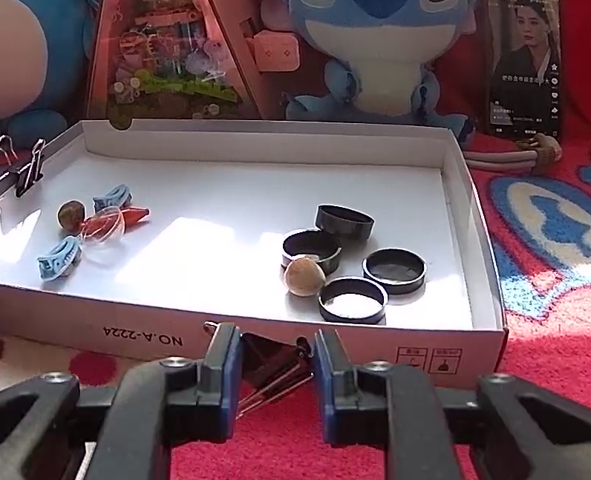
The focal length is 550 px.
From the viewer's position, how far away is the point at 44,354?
0.245 meters

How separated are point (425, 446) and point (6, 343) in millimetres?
243

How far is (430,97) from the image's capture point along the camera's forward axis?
44.1cm

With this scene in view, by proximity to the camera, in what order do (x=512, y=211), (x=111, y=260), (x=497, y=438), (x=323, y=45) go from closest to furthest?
(x=497, y=438) → (x=111, y=260) → (x=512, y=211) → (x=323, y=45)

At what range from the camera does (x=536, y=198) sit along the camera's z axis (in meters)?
0.364

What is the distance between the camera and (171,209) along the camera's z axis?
0.364m

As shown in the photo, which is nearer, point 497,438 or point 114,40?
point 497,438

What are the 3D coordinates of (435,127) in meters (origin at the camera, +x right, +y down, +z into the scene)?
(0.104, -0.082, 0.397)

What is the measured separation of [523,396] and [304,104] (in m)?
0.384

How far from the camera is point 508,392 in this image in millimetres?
85

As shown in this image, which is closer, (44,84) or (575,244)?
(575,244)

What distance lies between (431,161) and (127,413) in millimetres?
364

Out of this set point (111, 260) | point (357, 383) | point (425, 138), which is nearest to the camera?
point (357, 383)

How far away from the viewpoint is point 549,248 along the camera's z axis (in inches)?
12.29

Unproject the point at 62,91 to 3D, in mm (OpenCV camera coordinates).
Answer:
(-223, -141, 484)

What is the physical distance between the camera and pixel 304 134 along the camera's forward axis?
0.415 m

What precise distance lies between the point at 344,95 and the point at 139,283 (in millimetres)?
238

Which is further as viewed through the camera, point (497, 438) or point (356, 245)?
point (356, 245)

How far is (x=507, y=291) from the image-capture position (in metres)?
0.285

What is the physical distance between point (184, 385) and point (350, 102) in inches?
14.86

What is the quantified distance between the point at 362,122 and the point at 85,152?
235 mm

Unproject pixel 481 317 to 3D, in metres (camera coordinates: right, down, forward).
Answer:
(0.088, 0.037, 0.250)

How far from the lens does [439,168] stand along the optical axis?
0.406 metres
